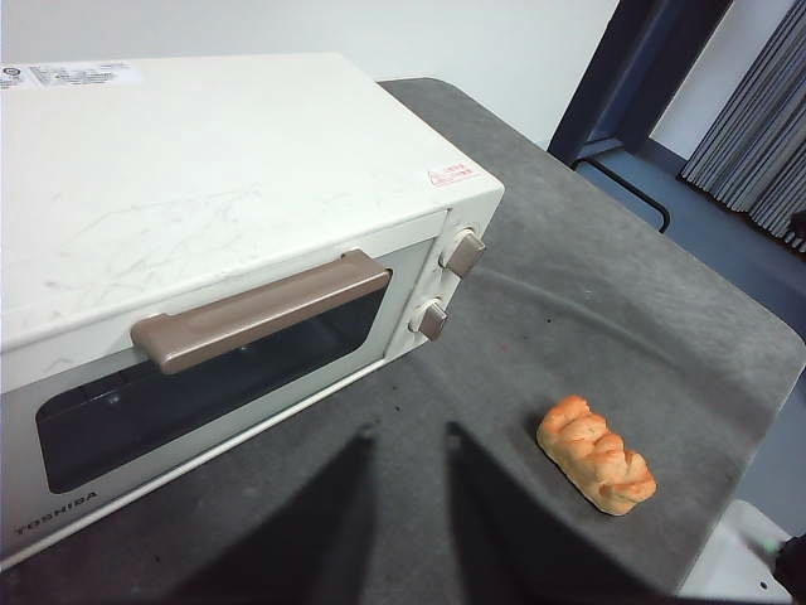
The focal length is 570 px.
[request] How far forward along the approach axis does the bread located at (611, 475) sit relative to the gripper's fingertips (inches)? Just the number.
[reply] 11.2
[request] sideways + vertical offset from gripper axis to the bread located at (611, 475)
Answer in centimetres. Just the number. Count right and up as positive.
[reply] 16.1, -22.4
